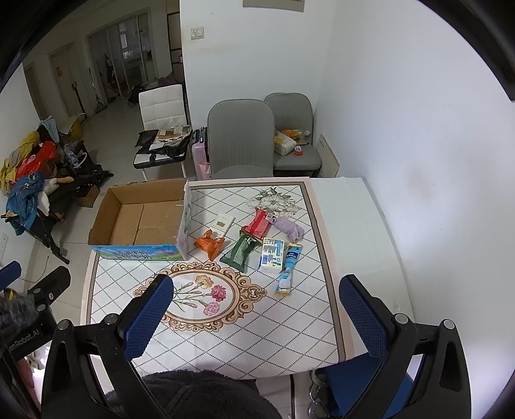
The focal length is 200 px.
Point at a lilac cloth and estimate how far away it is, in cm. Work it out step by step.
Pixel: (283, 224)
Edges: (277, 217), (300, 238)
Size in the image = sqrt((300 - 277)**2 + (238 - 217)**2) = 31 px
True size ~ 10.1 cm
Depth = focal length * true size / size in the image = 200 * 10.1 / 31 = 65.2 cm
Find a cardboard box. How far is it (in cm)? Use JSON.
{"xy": [142, 221], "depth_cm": 62.5}
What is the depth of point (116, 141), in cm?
212.2
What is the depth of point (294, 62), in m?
1.013
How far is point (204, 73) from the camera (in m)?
1.052
